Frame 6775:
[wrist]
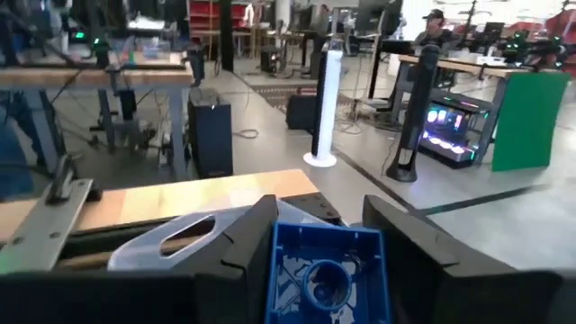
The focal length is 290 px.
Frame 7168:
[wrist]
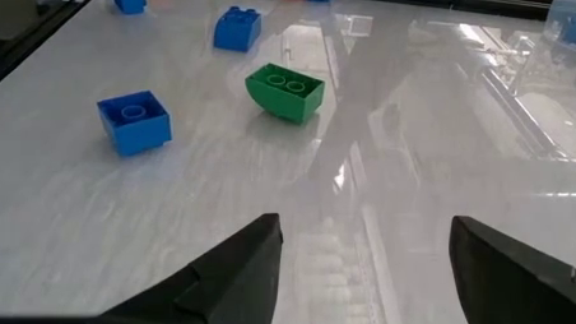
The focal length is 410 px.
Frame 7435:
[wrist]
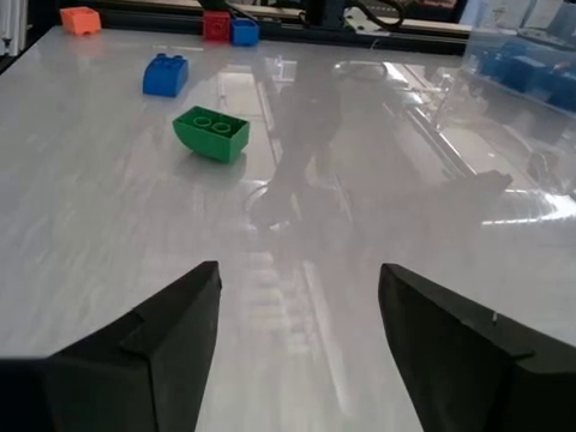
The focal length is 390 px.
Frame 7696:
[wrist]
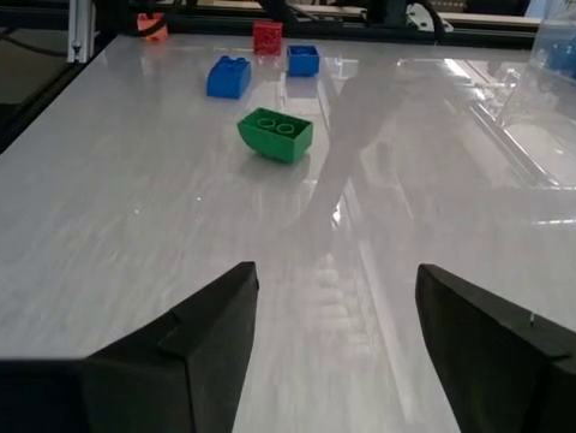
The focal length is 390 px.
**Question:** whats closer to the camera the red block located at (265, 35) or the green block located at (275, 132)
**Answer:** the green block

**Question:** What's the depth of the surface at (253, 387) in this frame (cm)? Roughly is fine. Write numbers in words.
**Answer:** seventeen centimetres

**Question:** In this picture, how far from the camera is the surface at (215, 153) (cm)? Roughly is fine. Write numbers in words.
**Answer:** thirty centimetres

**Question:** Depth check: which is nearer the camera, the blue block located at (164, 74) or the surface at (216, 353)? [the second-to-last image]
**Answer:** the surface at (216, 353)

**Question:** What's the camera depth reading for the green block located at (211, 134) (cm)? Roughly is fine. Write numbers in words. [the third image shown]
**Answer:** twenty-seven centimetres

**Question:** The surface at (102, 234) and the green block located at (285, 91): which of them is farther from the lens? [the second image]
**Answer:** the green block located at (285, 91)

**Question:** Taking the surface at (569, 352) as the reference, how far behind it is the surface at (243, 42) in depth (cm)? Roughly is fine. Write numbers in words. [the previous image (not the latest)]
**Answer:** forty-two centimetres

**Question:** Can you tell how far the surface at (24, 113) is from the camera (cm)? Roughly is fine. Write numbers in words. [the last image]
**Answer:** thirty-three centimetres

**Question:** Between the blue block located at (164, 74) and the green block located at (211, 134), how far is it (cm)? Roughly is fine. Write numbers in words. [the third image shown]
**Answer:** twelve centimetres

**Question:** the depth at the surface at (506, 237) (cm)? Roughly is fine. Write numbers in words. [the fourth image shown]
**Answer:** twenty-four centimetres

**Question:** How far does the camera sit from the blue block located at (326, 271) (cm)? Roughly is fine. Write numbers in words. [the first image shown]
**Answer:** eight centimetres

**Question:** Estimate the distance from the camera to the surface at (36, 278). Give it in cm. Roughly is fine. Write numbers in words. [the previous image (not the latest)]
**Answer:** nineteen centimetres

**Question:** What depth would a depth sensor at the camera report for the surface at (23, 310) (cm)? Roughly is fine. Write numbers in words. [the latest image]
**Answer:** nineteen centimetres

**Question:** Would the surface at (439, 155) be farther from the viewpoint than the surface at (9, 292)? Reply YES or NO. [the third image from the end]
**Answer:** YES

